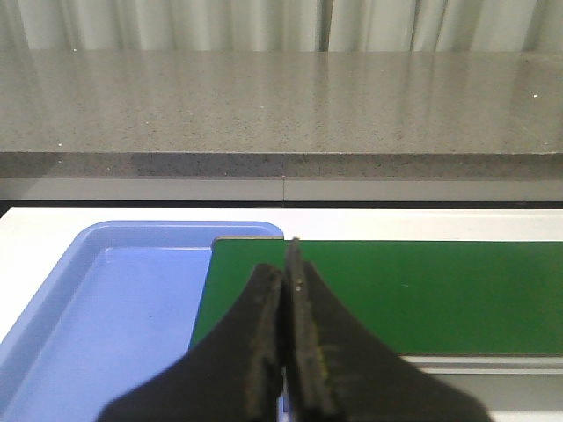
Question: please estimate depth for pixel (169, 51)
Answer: About 1079 mm

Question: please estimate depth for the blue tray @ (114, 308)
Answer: About 472 mm

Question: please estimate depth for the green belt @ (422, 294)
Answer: About 400 mm

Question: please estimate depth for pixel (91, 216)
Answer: About 621 mm

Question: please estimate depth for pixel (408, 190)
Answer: About 632 mm

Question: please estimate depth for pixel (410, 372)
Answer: About 63 mm

